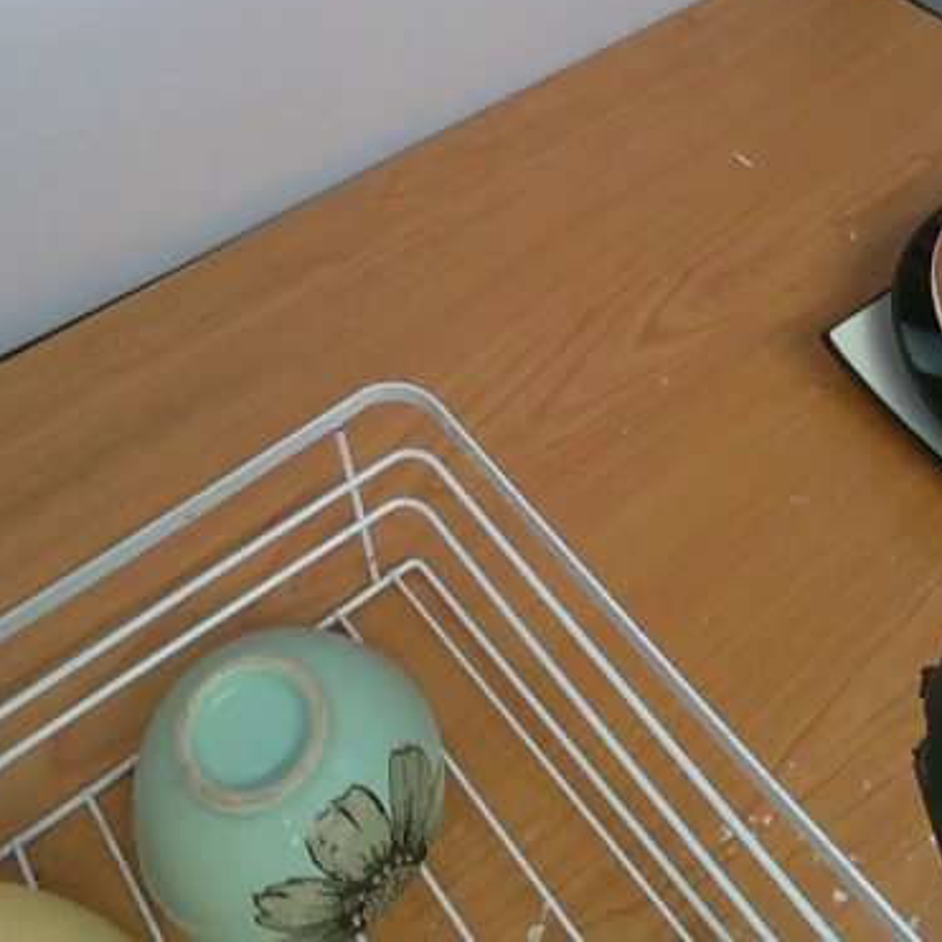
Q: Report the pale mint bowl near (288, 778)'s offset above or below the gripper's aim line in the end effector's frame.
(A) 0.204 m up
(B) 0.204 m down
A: B
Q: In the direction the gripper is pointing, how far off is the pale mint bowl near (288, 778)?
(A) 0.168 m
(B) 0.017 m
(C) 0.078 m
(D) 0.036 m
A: A
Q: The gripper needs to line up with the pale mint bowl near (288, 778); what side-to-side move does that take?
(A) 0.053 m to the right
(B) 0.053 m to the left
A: B
